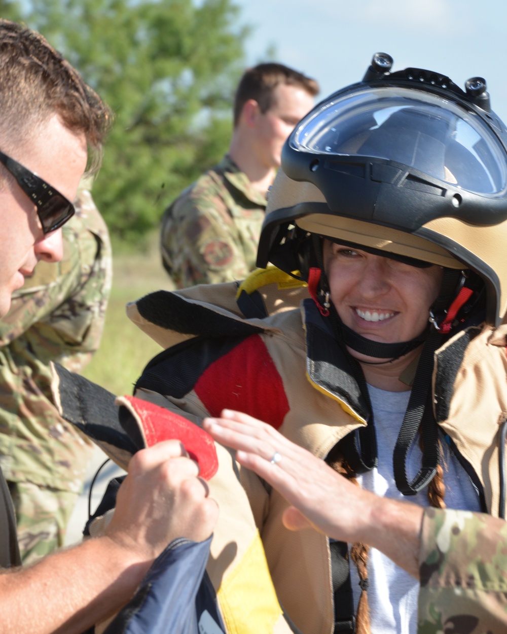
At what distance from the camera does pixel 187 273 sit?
16.4 feet

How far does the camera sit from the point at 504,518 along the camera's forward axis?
2.10 metres

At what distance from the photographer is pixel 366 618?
6.83 ft

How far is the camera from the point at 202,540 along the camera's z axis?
1742 mm

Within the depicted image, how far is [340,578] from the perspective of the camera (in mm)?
2098

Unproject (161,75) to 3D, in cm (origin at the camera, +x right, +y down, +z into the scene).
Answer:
(-293, -768, 2438)

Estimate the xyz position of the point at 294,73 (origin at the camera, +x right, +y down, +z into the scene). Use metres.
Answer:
(0.30, -1.80, 5.67)

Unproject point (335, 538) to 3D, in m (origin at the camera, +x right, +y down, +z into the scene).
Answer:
(0.20, 0.53, 1.83)

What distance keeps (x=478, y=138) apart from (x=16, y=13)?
22687mm

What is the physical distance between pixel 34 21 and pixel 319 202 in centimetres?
2300

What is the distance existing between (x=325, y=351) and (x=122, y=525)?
0.85 meters

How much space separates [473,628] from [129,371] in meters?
7.74

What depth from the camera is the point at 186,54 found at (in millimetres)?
26000

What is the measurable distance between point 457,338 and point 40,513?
95.0 inches

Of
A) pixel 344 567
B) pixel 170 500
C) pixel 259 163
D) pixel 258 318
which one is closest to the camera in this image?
pixel 170 500

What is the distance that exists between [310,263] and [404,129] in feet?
1.84

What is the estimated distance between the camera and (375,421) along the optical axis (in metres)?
2.38

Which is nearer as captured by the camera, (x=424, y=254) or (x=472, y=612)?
(x=472, y=612)

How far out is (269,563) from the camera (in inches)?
86.0

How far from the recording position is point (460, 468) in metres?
2.24

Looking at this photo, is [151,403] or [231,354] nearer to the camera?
[151,403]

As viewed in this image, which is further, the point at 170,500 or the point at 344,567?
the point at 344,567

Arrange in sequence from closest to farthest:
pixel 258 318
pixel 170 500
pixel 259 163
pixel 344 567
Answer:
pixel 170 500
pixel 344 567
pixel 258 318
pixel 259 163
